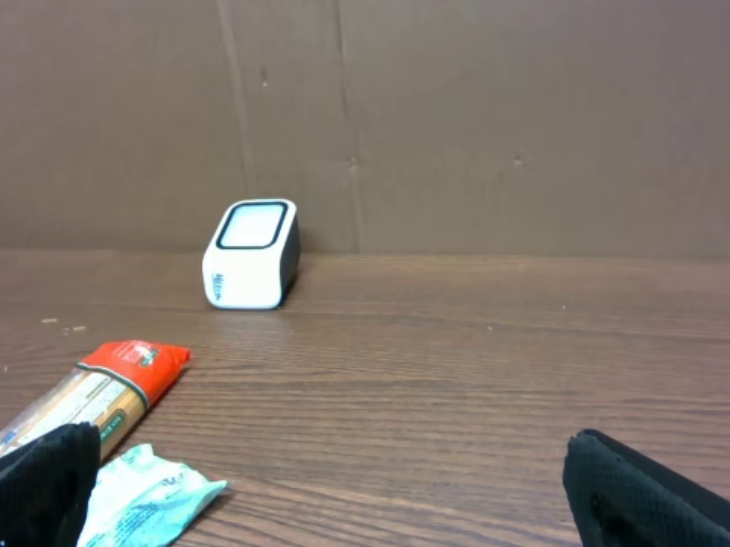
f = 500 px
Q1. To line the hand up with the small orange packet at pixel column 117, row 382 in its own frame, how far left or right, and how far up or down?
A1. 17.1 cm left; 17.0 cm down

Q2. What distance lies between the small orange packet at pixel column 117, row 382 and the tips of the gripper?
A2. 34.3 cm

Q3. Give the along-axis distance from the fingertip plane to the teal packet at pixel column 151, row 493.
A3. 13.8 cm

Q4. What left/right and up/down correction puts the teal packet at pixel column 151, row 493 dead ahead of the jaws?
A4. 10.8 cm left; 17.0 cm down

